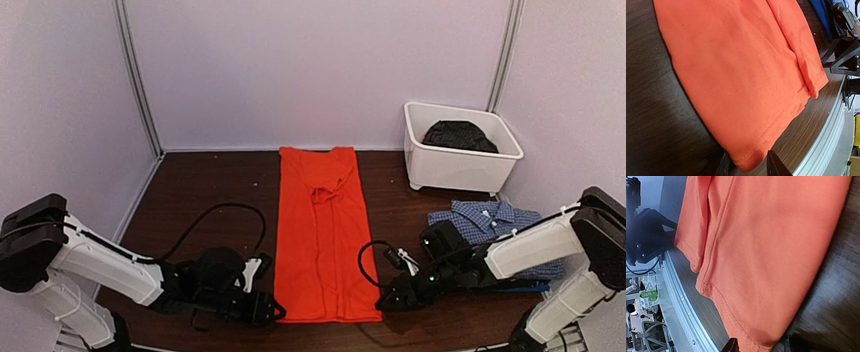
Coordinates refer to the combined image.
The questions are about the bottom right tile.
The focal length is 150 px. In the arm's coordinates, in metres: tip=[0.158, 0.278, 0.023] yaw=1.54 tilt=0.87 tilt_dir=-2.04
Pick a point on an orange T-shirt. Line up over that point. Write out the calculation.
Orange T-shirt: at (765, 246)
Where the gripper would land: (767, 342)
Error right in the picture ~ -0.002 m
Error up in the picture ~ 0.065 m
Picture right, in the arm's axes = (cos(yaw), sin(yaw)) = (cos(1.54), sin(1.54)) = (0.031, 1.000)
Picture up, in the arm's axes = (-sin(yaw), cos(yaw)) = (-1.000, 0.031)
Move = error right * picture right + error up * picture up = -0.002 * (0.031, 1.000) + 0.065 * (-1.000, 0.031) = (-0.065, 0.000) m
Target = tip + move = (0.158, 0.278) + (-0.065, 0.000) = (0.093, 0.278) m
Length of the move = sqrt((-0.065)**2 + 0.000**2) = 0.065 m
Lined up already (within 0.02 m)? 0.065 >= 0.02, so no
